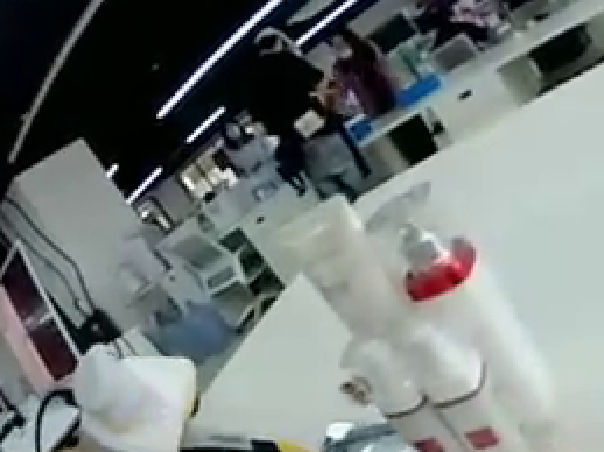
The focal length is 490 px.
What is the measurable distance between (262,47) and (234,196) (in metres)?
1.324

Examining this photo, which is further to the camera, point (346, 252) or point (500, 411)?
point (346, 252)

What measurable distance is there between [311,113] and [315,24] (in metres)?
3.343

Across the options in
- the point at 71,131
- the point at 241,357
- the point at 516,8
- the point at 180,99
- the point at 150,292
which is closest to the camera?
the point at 241,357

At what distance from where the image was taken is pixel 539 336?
1.097ft

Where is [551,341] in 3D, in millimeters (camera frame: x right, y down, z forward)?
(182, 84, 319)

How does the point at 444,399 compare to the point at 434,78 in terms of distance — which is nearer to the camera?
the point at 444,399

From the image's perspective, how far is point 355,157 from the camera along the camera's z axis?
2549mm

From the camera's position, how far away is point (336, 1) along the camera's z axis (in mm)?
5268

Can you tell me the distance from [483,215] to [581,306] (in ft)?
1.006

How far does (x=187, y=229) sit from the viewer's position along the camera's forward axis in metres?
3.614

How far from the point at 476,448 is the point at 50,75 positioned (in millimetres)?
4031

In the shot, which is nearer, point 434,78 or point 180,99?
point 434,78

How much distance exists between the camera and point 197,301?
3740 millimetres

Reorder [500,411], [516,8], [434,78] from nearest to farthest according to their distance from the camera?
[500,411]
[434,78]
[516,8]

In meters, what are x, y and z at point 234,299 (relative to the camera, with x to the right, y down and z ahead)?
(-0.516, 0.548, 3.653)

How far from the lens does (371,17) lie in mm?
5216

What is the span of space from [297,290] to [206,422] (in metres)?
0.345

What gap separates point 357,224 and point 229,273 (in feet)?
10.847

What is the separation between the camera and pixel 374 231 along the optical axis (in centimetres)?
25.9

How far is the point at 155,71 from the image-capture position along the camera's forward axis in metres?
4.635

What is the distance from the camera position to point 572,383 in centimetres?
26.8

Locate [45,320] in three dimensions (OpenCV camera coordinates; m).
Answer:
(-0.408, 0.140, 0.686)
